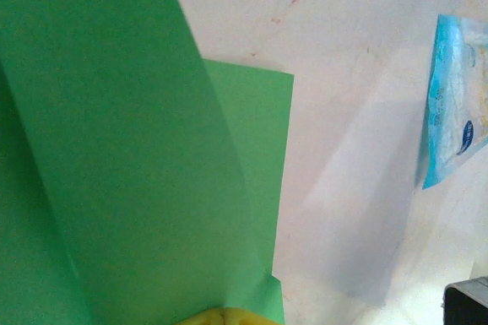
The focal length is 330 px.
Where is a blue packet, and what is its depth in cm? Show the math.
Pixel: (458, 99)
Edges: (455, 169), (462, 18)
Span in pixels = √((462 - 455)² + (169 - 18)²) = 151 px
True span ≈ 9.2 cm
Depth = focal length · true span / span in pixels = 330 · 9.2 / 151 = 20.1 cm
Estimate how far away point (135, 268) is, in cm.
7.0
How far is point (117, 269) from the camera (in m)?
0.067
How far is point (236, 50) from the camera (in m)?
0.078
